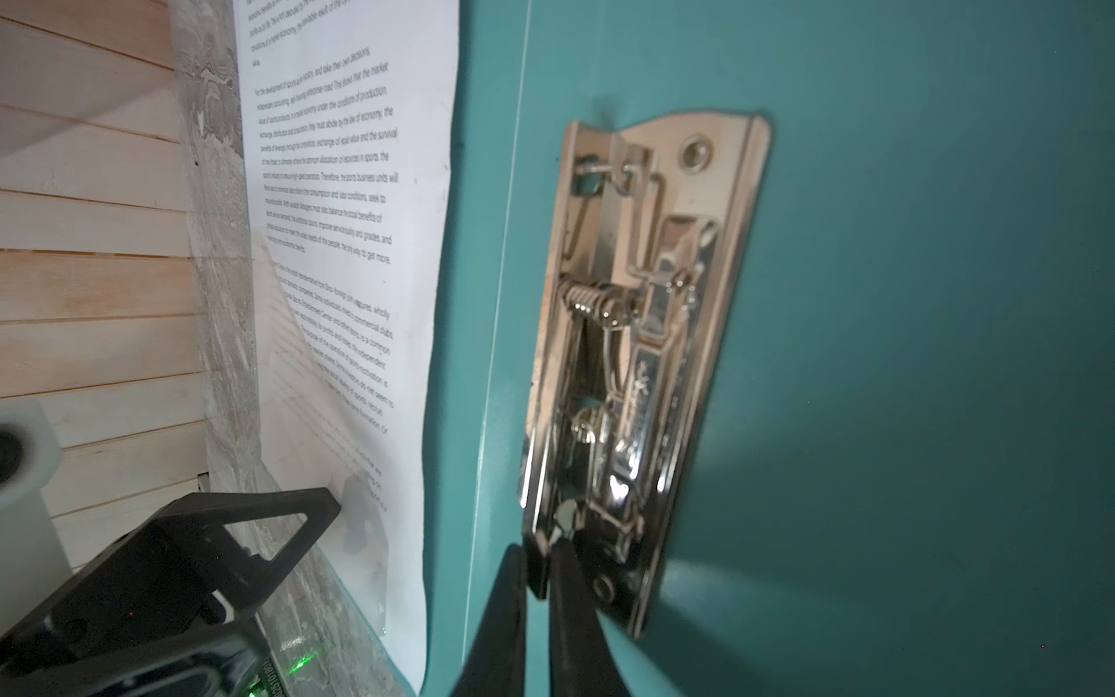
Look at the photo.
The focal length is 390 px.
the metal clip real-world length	84 millimetres
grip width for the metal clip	34 millimetres
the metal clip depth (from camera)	71 millimetres
